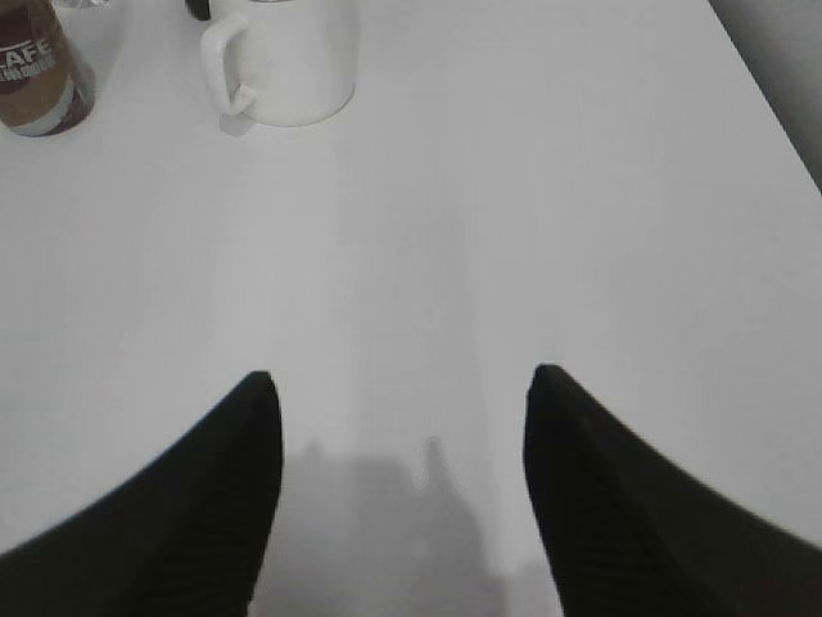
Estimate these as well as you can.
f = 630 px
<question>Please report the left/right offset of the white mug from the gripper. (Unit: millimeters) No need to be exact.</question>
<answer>My estimate is 70 mm to the left.</answer>
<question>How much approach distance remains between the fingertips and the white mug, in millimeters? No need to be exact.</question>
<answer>About 295 mm along the axis.</answer>
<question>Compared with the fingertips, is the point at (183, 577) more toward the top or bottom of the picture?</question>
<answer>The point at (183, 577) is closer to the bottom edge than the fingertips.</answer>
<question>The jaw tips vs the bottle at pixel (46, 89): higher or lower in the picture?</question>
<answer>The jaw tips are lower in the picture.</answer>
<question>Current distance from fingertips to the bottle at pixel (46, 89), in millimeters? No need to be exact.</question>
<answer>Something like 357 mm.</answer>
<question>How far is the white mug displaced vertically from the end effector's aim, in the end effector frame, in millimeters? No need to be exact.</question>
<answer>Around 41 mm up, I think.</answer>
